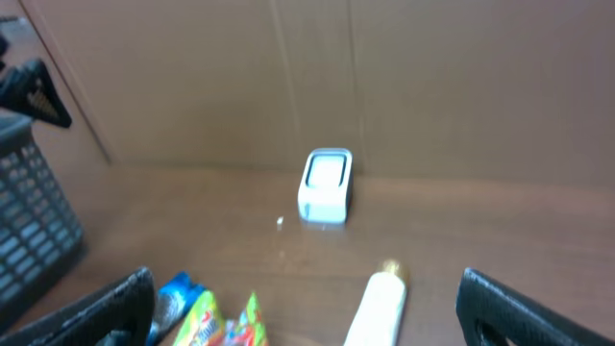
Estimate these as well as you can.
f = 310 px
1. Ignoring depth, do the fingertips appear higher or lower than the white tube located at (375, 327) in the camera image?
higher
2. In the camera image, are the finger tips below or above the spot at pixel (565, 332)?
above
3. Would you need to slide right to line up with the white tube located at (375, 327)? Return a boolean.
true
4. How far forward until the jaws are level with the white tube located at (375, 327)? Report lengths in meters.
0.185 m
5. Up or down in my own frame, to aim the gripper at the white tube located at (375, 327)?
down
